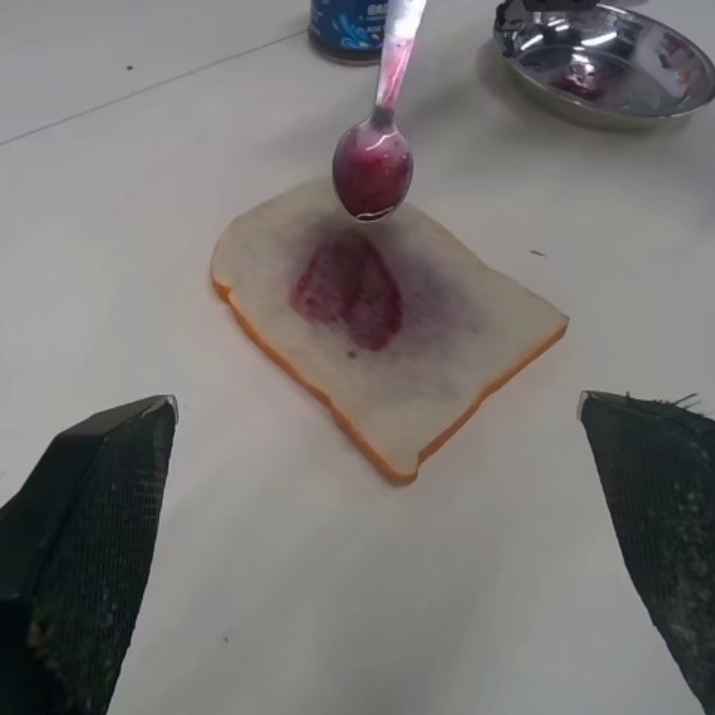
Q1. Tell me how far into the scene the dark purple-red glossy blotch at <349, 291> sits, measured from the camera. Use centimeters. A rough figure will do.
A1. Estimated at 24 centimeters.

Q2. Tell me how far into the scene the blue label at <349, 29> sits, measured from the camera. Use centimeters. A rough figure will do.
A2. Estimated at 34 centimeters.

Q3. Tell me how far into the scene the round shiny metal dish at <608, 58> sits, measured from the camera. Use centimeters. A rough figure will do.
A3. Estimated at 39 centimeters.

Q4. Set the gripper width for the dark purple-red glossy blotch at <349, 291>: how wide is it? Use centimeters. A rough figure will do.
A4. About 4 centimeters, judging by the image.

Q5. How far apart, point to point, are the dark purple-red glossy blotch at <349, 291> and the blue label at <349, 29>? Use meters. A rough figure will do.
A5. About 0.20 meters apart.

